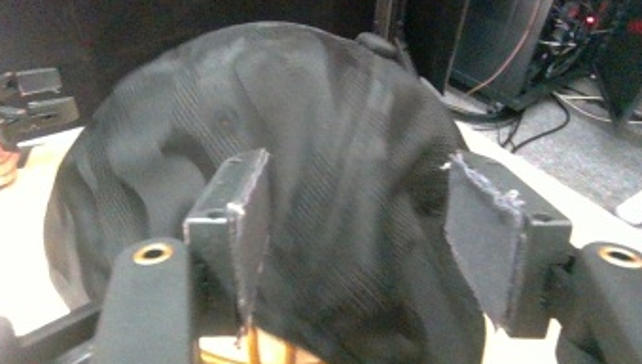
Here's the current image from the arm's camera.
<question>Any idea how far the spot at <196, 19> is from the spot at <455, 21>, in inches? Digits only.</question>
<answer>32.5</answer>
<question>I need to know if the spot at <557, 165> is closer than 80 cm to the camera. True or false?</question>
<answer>false</answer>
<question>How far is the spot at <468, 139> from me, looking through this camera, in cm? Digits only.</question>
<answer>55.0</answer>
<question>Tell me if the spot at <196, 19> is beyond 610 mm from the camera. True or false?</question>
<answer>true</answer>
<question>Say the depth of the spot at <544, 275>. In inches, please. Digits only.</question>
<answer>2.9</answer>
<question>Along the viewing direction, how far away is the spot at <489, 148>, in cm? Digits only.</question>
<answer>53.2</answer>
